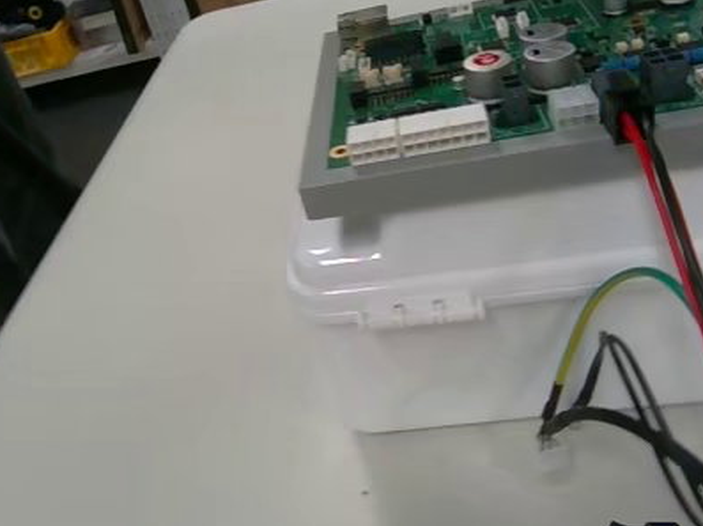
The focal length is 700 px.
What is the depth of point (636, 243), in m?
0.254
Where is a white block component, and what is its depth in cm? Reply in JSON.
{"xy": [572, 107], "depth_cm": 24.3}
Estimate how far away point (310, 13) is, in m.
0.934
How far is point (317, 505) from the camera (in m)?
0.321
